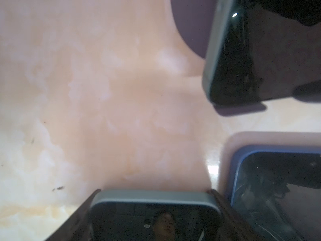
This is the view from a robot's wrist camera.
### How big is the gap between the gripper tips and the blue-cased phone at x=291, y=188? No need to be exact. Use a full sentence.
The blue-cased phone at x=291, y=188 lies roughly 9 centimeters from the fingertips.

